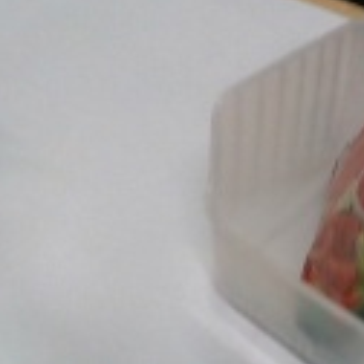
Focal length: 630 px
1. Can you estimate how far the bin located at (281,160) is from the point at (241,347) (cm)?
The distance is about 8.9 centimeters.
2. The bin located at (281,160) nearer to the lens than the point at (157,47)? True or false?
true
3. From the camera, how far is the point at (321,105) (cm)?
Its depth is about 30.6 centimeters.
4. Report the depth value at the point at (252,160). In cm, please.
Depth: 28.1 centimeters.
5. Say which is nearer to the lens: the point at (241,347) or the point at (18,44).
the point at (241,347)
